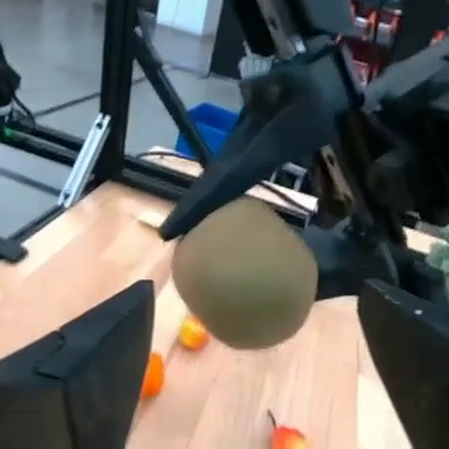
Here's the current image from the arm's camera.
<question>How wide is the brownish-green oval fruit from the gripper's point of view?
1) 43 mm 2) 24 mm</question>
<answer>1</answer>
